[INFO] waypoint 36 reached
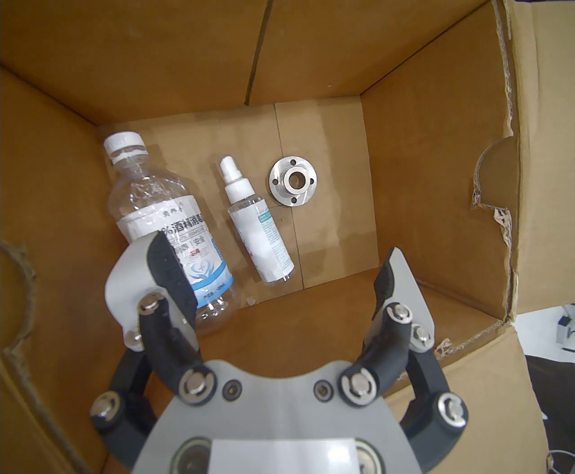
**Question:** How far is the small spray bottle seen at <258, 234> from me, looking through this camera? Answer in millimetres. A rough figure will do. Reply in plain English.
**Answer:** It's roughly 214 mm from the lens.

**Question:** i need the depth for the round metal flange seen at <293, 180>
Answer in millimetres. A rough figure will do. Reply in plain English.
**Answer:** Roughly 252 mm from the viewpoint.

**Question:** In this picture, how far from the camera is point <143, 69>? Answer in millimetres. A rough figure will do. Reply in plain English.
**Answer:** Looks like 137 mm.

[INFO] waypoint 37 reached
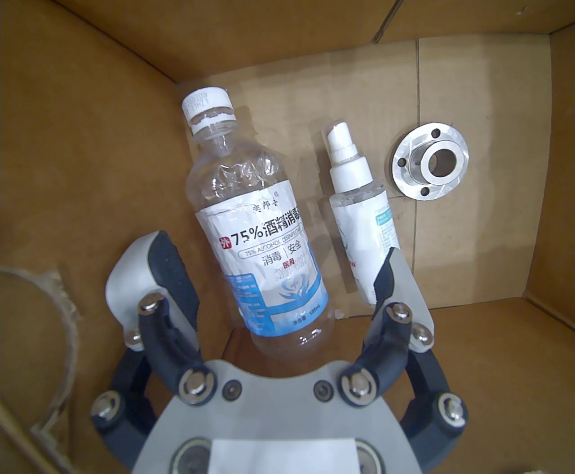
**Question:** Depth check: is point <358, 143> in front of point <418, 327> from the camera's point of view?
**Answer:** no

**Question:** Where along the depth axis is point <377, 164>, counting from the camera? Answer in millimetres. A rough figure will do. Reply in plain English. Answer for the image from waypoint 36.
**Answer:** Its depth is about 266 mm.

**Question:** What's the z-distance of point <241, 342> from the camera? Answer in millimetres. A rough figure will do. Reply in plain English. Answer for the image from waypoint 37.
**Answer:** 200 mm.

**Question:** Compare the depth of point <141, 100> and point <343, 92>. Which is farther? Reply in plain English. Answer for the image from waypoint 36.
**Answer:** It's point <343, 92>.

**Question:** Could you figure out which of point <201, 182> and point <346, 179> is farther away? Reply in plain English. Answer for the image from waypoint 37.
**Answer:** point <346, 179>

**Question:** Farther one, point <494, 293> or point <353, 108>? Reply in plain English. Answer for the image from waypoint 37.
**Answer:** Point <494, 293> is more distant.

